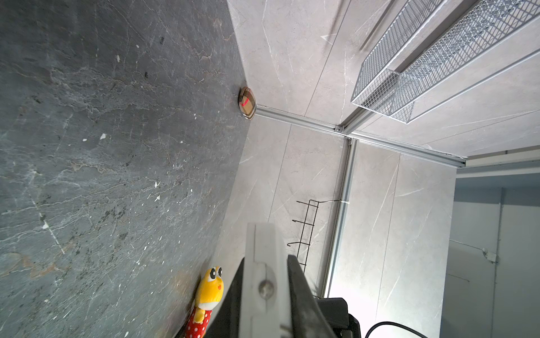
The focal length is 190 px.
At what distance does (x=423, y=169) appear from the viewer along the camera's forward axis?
2.768ft

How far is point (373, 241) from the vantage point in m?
0.803

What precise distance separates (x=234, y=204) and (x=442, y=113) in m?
0.783

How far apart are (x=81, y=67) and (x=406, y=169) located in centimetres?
103.6

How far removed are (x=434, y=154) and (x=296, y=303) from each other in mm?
1049

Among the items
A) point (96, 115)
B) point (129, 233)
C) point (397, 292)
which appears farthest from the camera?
point (397, 292)

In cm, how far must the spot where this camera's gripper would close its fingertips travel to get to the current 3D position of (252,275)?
3.1

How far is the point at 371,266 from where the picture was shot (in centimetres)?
78.7

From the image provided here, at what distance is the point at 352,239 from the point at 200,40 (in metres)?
0.842

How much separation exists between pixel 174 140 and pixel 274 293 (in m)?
0.287

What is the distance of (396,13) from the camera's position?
0.334 m

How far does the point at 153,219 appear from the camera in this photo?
0.954 feet

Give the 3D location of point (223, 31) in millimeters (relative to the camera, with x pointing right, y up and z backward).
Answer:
(-91, 238, -372)

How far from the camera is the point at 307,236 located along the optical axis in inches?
32.11

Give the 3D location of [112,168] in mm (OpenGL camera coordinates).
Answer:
(-165, -8, -198)

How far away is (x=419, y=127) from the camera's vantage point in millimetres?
676

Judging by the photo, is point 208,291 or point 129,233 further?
point 208,291

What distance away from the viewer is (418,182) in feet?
2.745

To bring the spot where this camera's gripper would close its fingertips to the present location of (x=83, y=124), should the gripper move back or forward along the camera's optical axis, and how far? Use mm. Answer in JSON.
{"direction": "forward", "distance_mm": 66}

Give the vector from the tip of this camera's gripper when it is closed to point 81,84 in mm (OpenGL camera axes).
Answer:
(-151, 108, -58)

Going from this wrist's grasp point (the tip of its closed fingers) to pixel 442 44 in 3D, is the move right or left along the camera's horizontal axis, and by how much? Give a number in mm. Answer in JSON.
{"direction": "right", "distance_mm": 303}

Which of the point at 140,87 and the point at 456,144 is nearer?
the point at 140,87

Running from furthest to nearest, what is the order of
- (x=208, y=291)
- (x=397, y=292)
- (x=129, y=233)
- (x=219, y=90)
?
(x=397, y=292)
(x=208, y=291)
(x=219, y=90)
(x=129, y=233)

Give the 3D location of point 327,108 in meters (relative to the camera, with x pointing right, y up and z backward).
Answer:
(0.221, 0.188, -0.727)

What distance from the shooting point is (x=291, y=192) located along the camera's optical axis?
845mm

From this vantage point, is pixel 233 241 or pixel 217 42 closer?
pixel 217 42

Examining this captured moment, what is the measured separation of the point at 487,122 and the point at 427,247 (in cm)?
51.2
